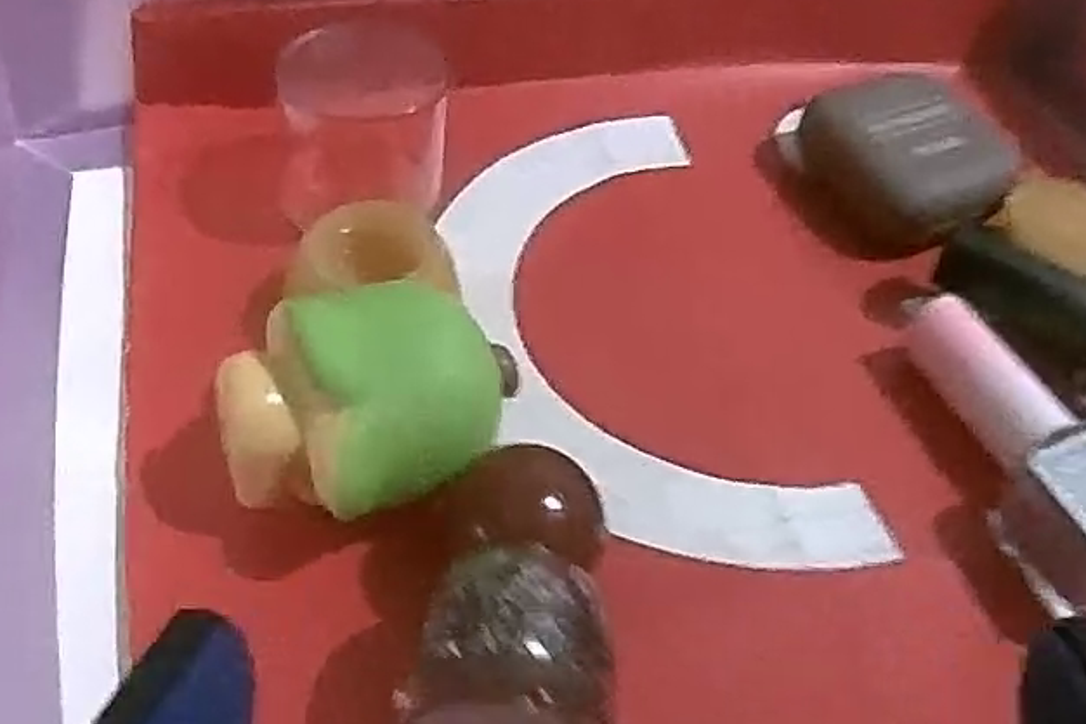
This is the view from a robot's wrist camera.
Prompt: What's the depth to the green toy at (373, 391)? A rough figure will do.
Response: Roughly 0.16 metres.

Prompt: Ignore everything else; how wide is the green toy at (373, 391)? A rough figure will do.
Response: Just about 0.05 metres.

